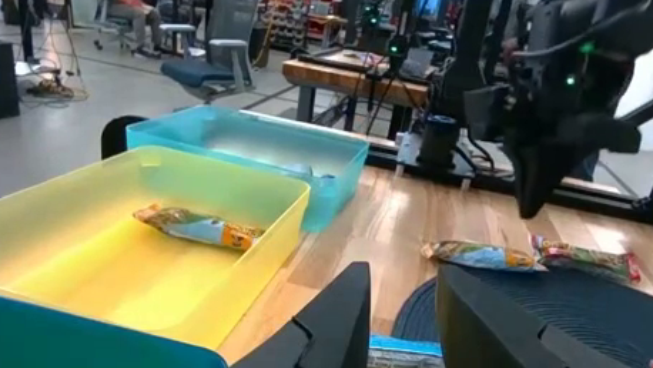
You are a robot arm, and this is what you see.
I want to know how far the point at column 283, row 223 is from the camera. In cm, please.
40.0 centimetres.
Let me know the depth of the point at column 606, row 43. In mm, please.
350 millimetres.
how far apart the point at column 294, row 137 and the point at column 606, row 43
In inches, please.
17.8 inches.
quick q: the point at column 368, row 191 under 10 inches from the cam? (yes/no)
No.
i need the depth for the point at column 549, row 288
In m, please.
0.457 metres.
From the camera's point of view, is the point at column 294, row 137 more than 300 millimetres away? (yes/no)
Yes.
